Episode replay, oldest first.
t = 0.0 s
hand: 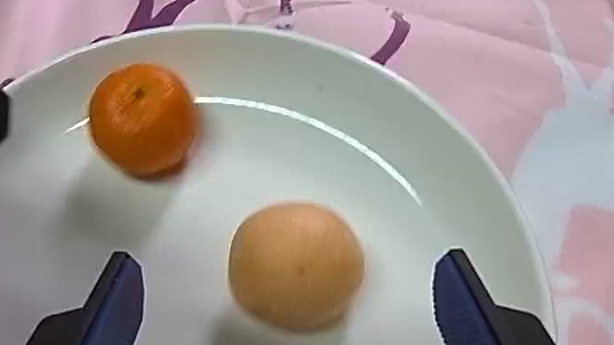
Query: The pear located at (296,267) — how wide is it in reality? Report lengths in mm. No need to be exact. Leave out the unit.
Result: 47
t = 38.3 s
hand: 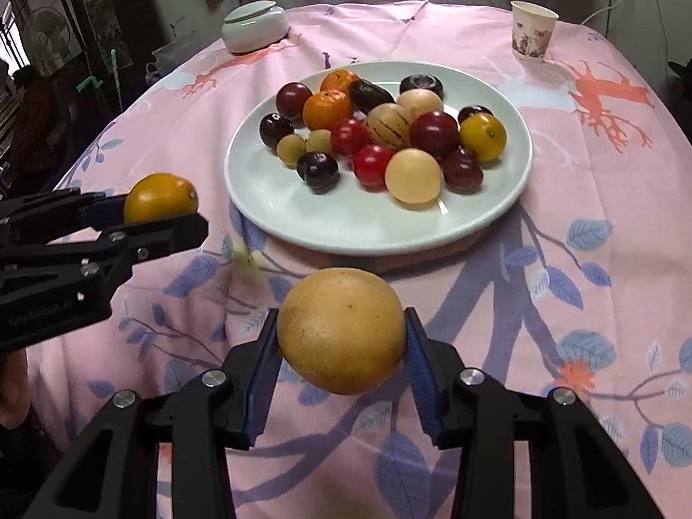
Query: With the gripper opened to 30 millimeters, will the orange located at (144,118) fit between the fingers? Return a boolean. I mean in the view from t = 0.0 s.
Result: False
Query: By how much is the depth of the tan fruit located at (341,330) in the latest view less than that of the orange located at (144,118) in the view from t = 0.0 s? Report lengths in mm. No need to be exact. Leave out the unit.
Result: 112
